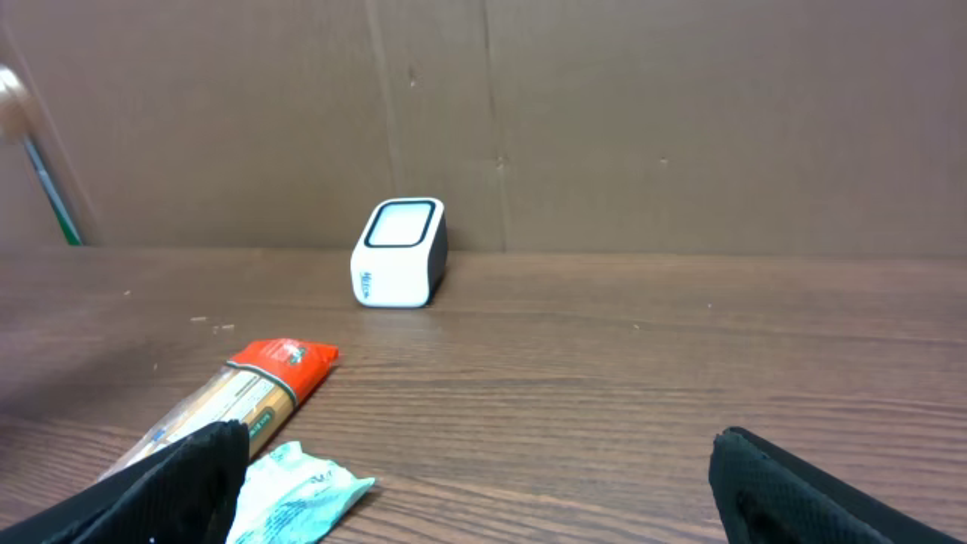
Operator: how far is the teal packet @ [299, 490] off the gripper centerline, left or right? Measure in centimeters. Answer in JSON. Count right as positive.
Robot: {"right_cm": -10.8}
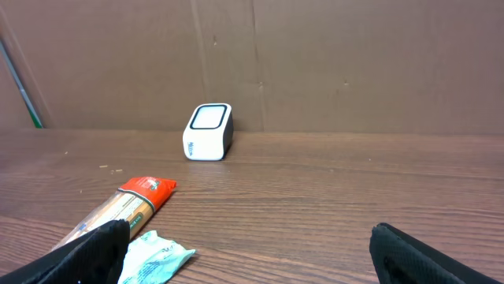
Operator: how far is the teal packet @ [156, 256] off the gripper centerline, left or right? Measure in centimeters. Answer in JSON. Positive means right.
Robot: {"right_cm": -10.8}
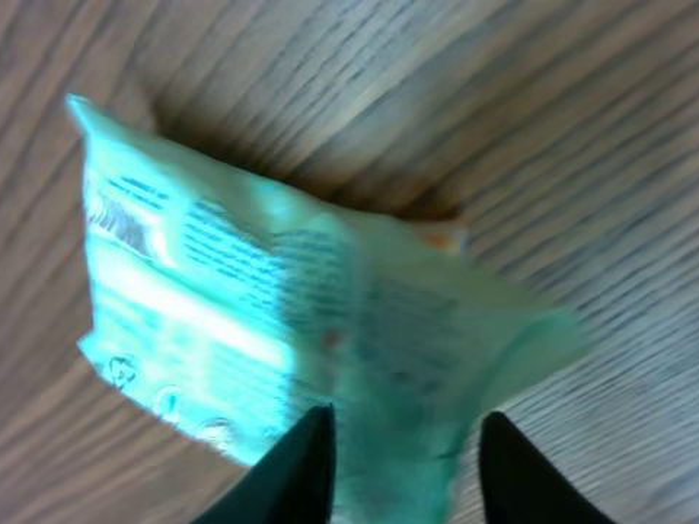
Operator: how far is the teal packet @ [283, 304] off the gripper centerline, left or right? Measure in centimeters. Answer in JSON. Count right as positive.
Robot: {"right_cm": -2.9}
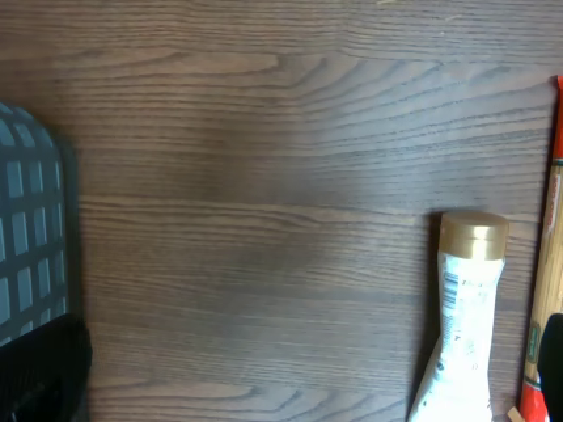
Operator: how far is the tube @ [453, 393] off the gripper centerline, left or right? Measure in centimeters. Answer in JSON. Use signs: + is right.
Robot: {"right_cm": 11.1}
